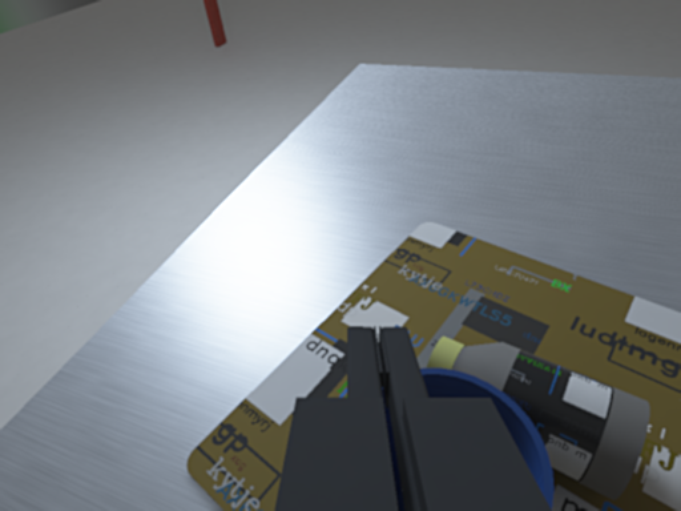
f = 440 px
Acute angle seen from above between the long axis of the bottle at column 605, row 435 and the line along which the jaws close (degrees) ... 33
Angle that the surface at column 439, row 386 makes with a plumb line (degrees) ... 8
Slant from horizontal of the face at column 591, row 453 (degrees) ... 54
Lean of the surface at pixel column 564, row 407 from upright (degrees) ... 68
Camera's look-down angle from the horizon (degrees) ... 41
